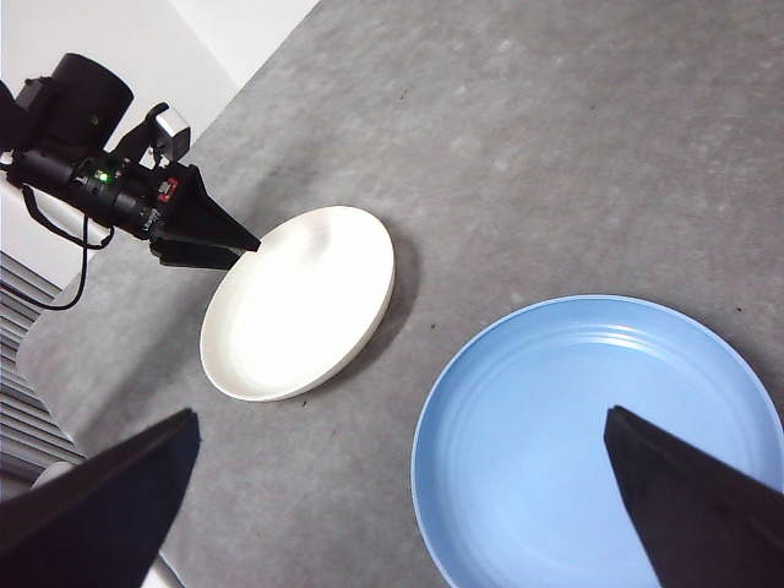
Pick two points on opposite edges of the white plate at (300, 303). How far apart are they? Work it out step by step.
Physical size ≈ 19.5 cm
Opposite edges: (217, 386), (380, 223)
Apparent size = √((380 − 217)² + (386 − 223)²) = 231 px
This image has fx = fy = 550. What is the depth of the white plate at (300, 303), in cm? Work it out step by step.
Distance = focal length × physical size / apparent size = 550 × 19.5 / 231 = 46.4 cm
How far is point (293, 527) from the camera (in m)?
0.385
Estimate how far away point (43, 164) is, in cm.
39.4
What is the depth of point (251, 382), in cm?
46.2
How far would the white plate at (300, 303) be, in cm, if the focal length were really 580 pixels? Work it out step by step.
Distance = focal length × physical size / apparent size = 580 × 19.5 / 231 = 49.0 cm
